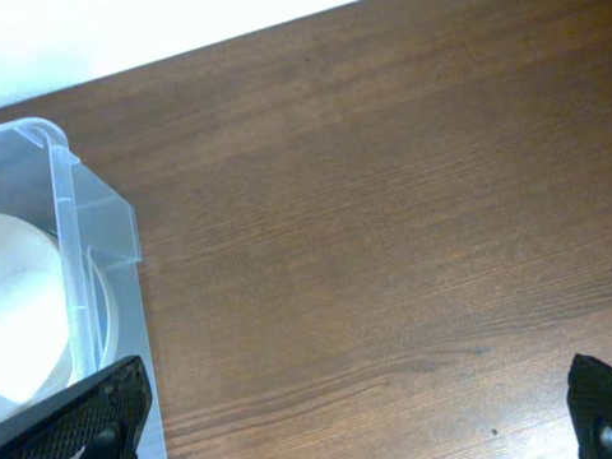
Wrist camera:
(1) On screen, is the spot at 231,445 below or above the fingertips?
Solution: In the image, the spot at 231,445 is below the fingertips.
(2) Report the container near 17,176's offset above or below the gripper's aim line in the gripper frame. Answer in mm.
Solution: Move the gripper 30 millimeters down.
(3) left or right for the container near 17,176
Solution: Left, no doubt.
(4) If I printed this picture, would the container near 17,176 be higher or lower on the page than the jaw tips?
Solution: In the picture, the container near 17,176 appears higher than the jaw tips.
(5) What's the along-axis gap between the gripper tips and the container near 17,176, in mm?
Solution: The container near 17,176: 249 millimeters.
